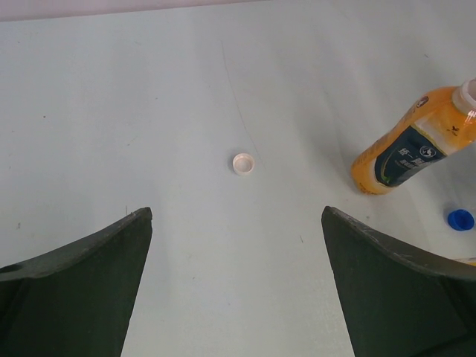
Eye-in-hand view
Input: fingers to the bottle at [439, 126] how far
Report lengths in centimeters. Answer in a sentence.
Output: Measured at the fingertips, my distance to the bottle at [439, 126] is 24.4 cm.
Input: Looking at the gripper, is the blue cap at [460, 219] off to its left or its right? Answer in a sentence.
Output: In this image, the blue cap at [460, 219] sits on the gripper's right.
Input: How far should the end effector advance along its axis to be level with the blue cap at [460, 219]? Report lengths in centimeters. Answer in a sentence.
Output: Only counting the approach direction, the blue cap at [460, 219] is forward of the fingertip plane by 14.1 cm.
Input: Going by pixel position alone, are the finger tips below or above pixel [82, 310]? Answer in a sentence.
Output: In the 2D image, the finger tips are above pixel [82, 310].
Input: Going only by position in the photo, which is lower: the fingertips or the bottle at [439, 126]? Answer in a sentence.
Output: The fingertips are lower in the photo.
